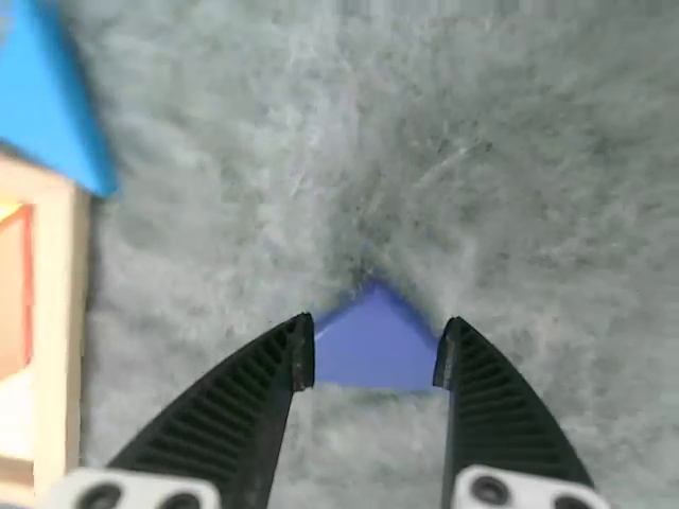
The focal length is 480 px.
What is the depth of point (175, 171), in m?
0.127
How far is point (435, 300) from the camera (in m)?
0.140
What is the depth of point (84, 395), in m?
0.155
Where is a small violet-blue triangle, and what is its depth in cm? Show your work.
Position in the image: (372, 345)
Opposite edges: (373, 388), (381, 283)
Span in the image = √((381 − 373)² + (388 − 283)²) = 105 px
Actual span ≈ 3.2 cm
Distance = focal length × actual span ÷ span in the image = 480 × 3.2 ÷ 105 = 14.6 cm
